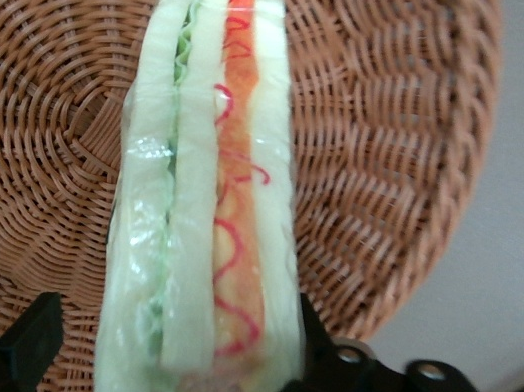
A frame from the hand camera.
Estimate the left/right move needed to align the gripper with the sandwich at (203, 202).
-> right by 0.4in
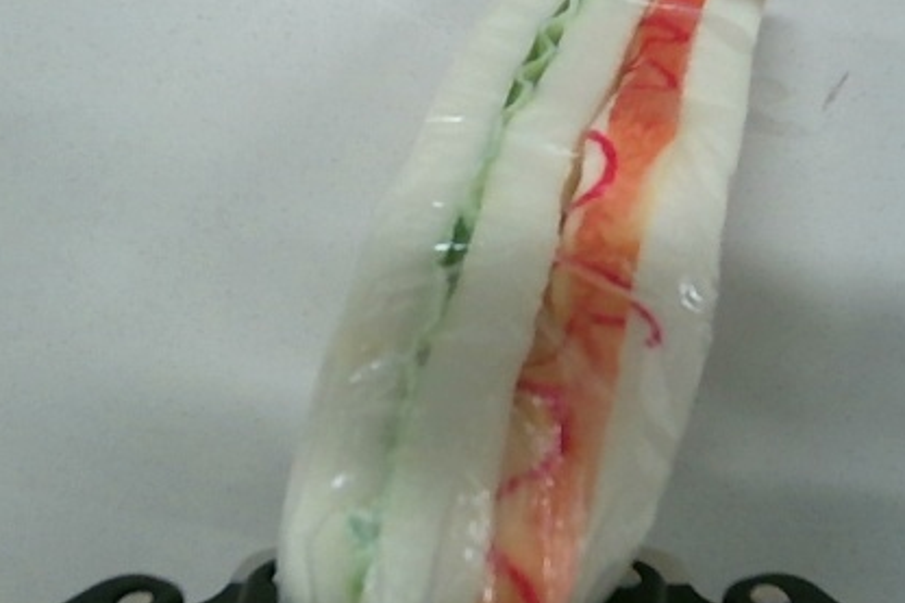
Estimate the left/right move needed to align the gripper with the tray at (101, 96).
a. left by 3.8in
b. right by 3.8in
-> a
